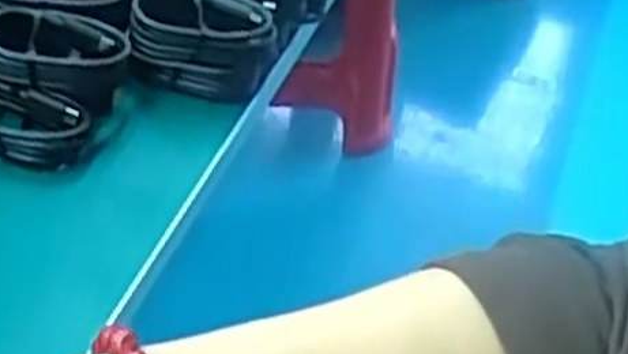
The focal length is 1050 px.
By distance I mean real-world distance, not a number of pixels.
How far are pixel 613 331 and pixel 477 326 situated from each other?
0.141ft

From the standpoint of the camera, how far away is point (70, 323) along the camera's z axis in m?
0.497

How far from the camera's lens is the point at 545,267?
35.7 centimetres

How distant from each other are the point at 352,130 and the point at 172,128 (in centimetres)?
102.4

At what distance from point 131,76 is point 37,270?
0.379 feet

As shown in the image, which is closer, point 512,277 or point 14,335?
point 512,277

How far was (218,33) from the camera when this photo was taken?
0.523m

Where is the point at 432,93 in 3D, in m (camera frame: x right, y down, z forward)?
(0.218, -0.155, 1.970)

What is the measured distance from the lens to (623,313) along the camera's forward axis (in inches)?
13.37

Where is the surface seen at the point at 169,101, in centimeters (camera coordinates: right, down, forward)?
(-7.4, -3.9, 53.9)

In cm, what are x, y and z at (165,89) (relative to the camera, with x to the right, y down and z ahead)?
(-7.7, -4.6, 54.4)

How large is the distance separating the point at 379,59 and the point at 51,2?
3.376 ft

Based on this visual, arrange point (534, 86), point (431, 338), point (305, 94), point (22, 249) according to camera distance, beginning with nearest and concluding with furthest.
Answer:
1. point (431, 338)
2. point (22, 249)
3. point (305, 94)
4. point (534, 86)

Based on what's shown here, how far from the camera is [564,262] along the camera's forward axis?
355 mm

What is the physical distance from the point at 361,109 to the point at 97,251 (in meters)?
1.054

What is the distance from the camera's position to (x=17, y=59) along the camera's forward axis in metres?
0.490

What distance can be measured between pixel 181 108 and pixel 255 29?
0.055 m

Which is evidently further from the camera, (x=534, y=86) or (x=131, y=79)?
(x=534, y=86)

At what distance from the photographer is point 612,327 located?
34.0 centimetres

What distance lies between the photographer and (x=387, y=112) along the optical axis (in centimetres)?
155.3

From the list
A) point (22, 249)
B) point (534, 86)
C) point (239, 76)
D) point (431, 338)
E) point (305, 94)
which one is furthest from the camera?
point (534, 86)

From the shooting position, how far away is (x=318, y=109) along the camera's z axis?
1499mm

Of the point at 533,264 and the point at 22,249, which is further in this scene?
the point at 22,249
